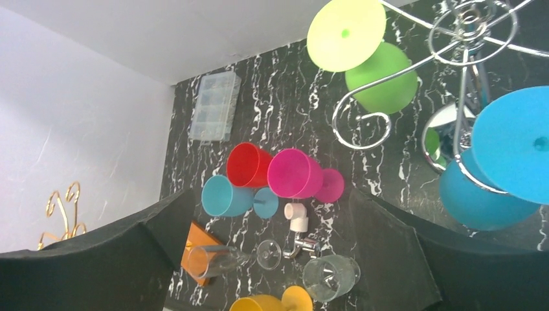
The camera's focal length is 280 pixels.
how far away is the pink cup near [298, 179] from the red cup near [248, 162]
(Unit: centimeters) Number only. 11.8
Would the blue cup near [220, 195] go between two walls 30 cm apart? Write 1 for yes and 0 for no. 1
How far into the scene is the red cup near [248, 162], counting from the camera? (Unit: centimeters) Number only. 57.7
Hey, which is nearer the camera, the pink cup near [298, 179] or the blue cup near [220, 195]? pink cup
